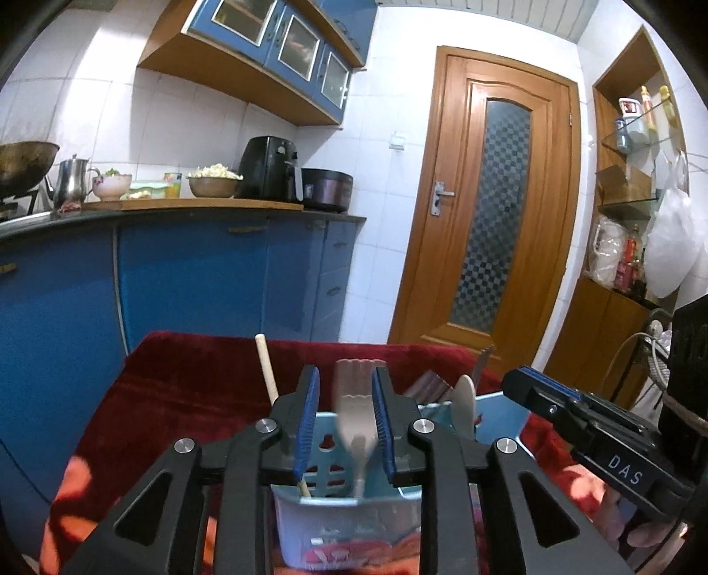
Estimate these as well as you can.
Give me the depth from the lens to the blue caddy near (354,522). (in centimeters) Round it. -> approximately 10 cm
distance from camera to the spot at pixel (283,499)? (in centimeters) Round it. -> approximately 9 cm
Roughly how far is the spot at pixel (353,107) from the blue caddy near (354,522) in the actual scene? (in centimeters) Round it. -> approximately 169 cm
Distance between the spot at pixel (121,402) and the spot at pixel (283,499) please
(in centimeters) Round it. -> approximately 25 cm
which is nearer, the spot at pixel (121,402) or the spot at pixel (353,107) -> the spot at pixel (121,402)
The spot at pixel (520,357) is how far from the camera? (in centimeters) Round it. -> approximately 128 cm
